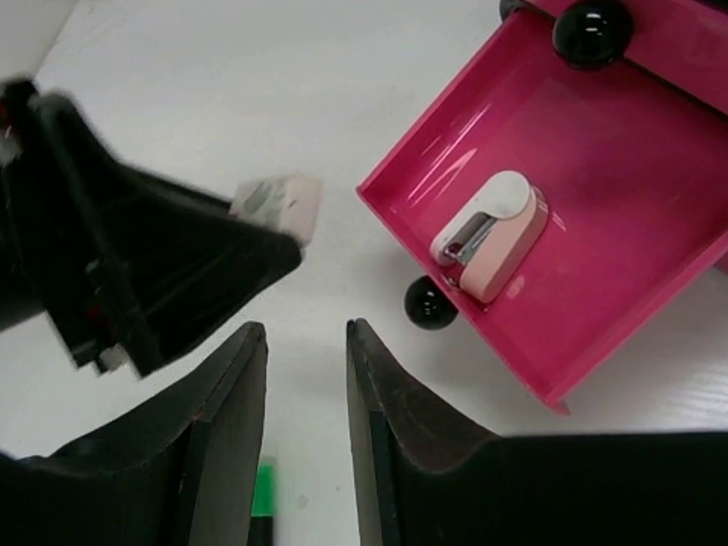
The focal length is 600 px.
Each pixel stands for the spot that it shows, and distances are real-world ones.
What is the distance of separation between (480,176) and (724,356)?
15.5cm

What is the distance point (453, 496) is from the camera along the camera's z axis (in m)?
0.042

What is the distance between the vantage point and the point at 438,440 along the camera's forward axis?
0.076 m

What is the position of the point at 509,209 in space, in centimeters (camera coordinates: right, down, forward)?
(7.3, -3.2, 30.8)

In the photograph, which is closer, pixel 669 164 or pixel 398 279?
pixel 669 164

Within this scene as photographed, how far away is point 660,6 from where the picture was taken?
0.709 ft

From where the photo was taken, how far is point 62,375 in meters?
0.528

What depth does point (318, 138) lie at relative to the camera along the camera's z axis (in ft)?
1.659

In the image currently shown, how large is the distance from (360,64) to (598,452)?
20.58 inches

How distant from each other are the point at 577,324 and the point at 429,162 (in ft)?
0.424

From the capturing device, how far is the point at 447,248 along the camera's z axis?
1.056 feet

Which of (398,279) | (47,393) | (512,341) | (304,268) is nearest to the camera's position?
(512,341)

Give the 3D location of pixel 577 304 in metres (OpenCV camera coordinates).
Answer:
(0.103, 0.015, 0.298)

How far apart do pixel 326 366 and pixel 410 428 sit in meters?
0.337

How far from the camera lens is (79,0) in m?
0.845

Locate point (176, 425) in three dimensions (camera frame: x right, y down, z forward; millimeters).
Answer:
(-26, 21, 81)

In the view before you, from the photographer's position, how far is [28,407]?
20.93 inches

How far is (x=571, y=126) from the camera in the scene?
32.1cm

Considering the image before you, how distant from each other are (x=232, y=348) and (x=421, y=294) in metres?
0.209

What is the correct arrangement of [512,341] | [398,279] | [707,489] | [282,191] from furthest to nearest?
[398,279] > [512,341] > [282,191] > [707,489]

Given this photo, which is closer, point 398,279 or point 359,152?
point 398,279

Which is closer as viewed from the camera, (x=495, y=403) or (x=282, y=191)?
(x=282, y=191)

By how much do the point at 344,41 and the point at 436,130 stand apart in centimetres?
23.7
